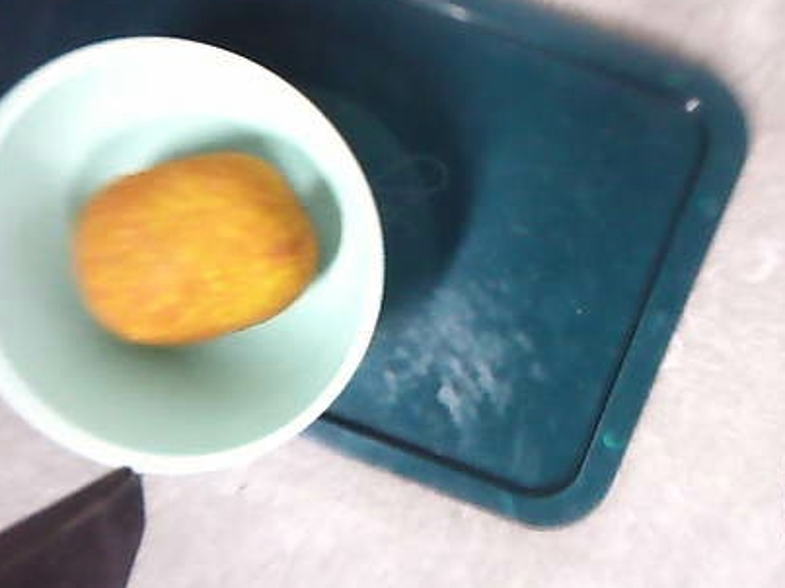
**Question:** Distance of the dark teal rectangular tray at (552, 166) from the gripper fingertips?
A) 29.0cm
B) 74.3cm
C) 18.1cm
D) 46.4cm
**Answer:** C

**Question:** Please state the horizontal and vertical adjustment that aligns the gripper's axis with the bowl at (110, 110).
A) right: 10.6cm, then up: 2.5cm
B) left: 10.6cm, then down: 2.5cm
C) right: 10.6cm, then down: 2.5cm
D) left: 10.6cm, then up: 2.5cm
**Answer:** D

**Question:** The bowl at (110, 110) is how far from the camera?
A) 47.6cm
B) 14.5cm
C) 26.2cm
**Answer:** C

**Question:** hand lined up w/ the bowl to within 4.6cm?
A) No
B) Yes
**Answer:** A

